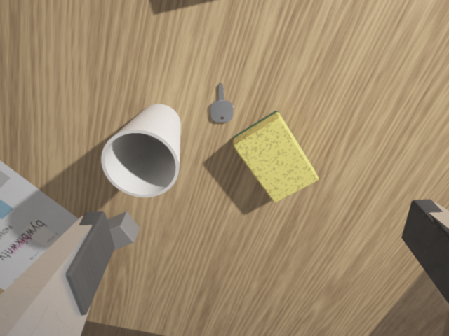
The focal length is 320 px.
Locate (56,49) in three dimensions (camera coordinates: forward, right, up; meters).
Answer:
(0.346, -0.180, 0.127)

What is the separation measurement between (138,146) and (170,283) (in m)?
0.260

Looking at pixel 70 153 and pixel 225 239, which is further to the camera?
pixel 225 239

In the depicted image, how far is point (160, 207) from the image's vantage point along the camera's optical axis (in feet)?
1.466

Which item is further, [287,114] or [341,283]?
[341,283]

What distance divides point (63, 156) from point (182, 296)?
0.290 m

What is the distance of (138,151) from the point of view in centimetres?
36.0

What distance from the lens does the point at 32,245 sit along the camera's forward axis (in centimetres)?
47.9

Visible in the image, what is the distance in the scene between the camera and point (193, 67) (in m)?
0.355

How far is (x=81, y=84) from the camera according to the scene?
36.4cm

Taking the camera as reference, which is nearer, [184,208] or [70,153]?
[70,153]

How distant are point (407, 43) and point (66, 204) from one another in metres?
0.460

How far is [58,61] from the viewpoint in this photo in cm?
35.2

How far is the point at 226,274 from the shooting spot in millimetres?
509

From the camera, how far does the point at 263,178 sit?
392 mm

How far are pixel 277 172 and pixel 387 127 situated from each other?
0.144 meters

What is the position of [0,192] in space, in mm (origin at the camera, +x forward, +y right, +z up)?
(434, -299, -32)
